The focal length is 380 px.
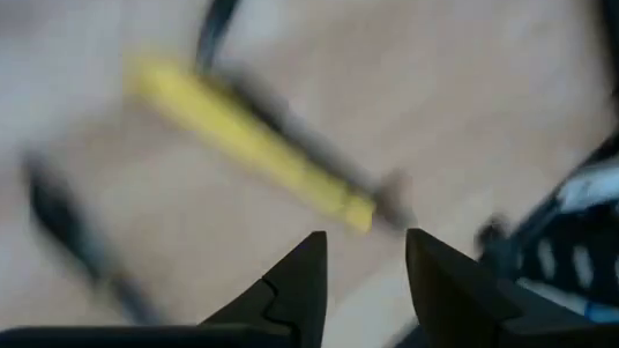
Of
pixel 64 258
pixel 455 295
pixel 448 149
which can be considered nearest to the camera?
pixel 455 295

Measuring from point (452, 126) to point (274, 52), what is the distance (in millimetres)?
116

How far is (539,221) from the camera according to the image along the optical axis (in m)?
0.259

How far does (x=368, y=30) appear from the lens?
193mm

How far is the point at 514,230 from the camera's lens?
0.247 meters

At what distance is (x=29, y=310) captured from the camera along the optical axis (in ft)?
0.454

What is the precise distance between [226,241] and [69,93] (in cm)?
8.3

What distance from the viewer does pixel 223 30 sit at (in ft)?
0.529

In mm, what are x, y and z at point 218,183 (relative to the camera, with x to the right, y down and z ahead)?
(-39, 4, 165)

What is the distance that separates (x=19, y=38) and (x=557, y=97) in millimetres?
309

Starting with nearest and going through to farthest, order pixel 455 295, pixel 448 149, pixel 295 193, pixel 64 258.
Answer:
1. pixel 455 295
2. pixel 64 258
3. pixel 295 193
4. pixel 448 149

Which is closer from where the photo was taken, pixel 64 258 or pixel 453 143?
pixel 64 258

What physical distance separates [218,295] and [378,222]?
88 mm

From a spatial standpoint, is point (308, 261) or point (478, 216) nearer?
point (308, 261)

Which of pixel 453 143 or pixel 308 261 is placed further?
pixel 453 143

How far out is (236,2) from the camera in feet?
0.529

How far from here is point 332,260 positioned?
0.190 m

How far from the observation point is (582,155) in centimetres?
27.9

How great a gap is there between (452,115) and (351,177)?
0.079 m

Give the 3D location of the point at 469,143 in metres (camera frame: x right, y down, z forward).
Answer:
(0.099, -0.019, 0.227)

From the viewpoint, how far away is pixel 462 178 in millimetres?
226

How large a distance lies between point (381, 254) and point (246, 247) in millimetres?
76

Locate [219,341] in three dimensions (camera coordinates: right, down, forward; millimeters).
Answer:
(-9, 16, 36)
